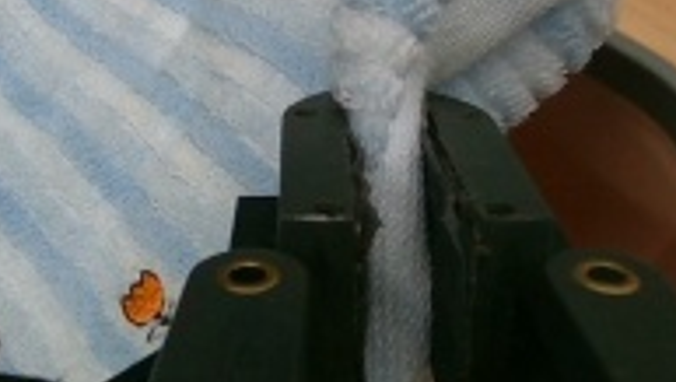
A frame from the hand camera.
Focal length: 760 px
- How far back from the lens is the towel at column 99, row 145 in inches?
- It's roughly 5.6 in from the lens.
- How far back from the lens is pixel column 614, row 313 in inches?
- It's roughly 2.6 in from the lens.
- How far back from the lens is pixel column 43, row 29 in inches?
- It's roughly 6.3 in from the lens.
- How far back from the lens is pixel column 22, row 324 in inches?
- It's roughly 4.9 in from the lens.
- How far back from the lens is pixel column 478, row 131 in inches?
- It's roughly 3.7 in from the lens.
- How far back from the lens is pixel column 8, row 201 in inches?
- It's roughly 5.4 in from the lens.
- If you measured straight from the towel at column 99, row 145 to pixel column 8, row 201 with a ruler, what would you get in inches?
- Approximately 0.8 in.
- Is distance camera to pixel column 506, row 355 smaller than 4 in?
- yes
